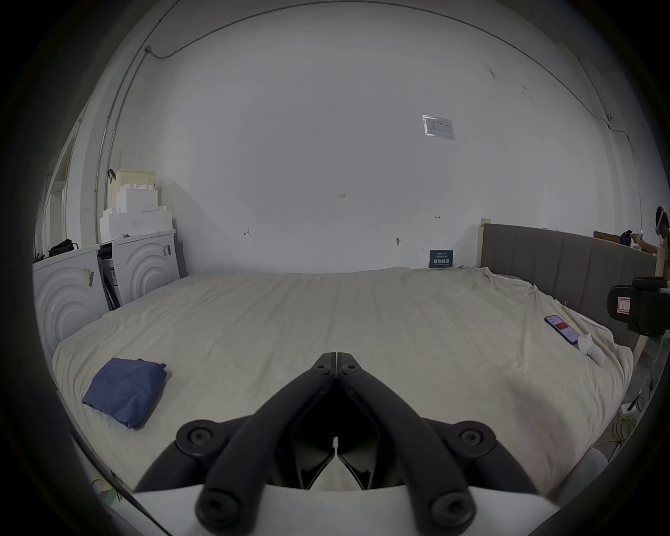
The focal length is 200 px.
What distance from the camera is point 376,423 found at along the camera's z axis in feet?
0.182

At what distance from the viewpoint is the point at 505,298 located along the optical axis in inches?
23.91

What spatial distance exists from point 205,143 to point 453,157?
5.771 ft

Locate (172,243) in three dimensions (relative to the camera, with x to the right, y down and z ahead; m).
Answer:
(-1.189, -0.185, 1.120)

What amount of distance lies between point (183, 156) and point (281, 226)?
3.488 feet

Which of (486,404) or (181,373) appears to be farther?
(181,373)

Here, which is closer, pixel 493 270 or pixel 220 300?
pixel 220 300

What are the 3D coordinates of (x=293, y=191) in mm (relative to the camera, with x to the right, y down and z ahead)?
(-260, -479, 1149)

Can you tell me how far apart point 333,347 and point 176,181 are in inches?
66.72

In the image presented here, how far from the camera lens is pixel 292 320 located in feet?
1.929

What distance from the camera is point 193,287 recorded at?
2.940ft

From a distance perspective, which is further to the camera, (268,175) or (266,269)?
(266,269)

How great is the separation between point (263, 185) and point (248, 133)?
0.411 meters

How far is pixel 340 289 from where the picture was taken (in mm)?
867

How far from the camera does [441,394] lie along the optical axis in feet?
0.940

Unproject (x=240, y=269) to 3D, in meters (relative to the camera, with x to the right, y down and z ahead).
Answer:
(-0.667, 0.006, 1.282)

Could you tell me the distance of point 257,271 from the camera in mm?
1276

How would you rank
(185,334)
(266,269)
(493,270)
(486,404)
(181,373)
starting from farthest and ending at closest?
(266,269) → (493,270) → (185,334) → (181,373) → (486,404)

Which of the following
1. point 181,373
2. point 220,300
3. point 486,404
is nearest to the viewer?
point 486,404

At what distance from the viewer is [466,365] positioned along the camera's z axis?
346 millimetres

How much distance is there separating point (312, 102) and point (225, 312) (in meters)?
1.315

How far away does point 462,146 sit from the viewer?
100.5 centimetres

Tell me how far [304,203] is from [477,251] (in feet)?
3.977
